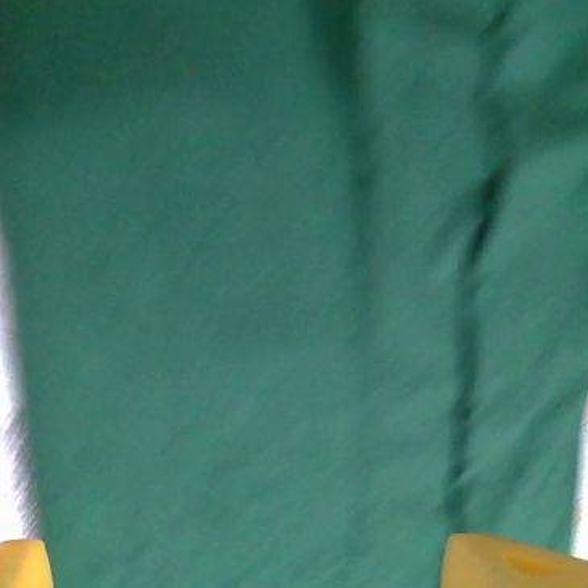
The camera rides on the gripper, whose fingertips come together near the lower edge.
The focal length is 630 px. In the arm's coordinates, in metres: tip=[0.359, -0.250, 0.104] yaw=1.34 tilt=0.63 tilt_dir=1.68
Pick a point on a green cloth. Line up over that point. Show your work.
Green cloth: pixel (316, 189)
Spot straight below the gripper: (58, 400)
Offset right in the image ~ 0.085 m
Offset up in the image ~ 0.051 m
Image right, in the arm's axes = (cos(yaw), sin(yaw)) = (cos(1.34), sin(1.34)) = (0.229, 0.973)
Image up, in the arm's axes = (-sin(yaw), cos(yaw)) = (-0.973, 0.229)
Move = offset right * image right + offset up * image up = 0.085 * (0.229, 0.973) + 0.051 * (-0.973, 0.229) = (-0.030, 0.094) m
Goal = tip + move = (0.359, -0.250) + (-0.030, 0.094) = (0.329, -0.156) m
Length of the move = sqrt((-0.030)**2 + 0.094**2) = 0.099 m
Lined up to begin with (within 0.02 m)? 0.099 >= 0.02, so no
